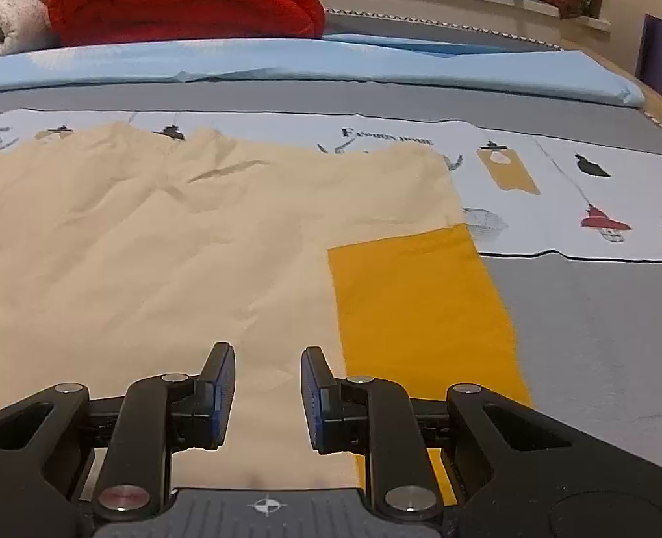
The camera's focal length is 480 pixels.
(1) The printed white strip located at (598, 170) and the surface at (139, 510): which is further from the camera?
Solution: printed white strip located at (598, 170)
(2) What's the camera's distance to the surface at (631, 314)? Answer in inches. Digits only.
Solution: 15.7
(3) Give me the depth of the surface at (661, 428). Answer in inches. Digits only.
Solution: 11.7
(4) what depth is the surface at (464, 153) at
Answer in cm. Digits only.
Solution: 62.8
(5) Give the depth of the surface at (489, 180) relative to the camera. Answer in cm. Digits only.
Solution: 57.2
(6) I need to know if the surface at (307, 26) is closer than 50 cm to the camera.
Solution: nope
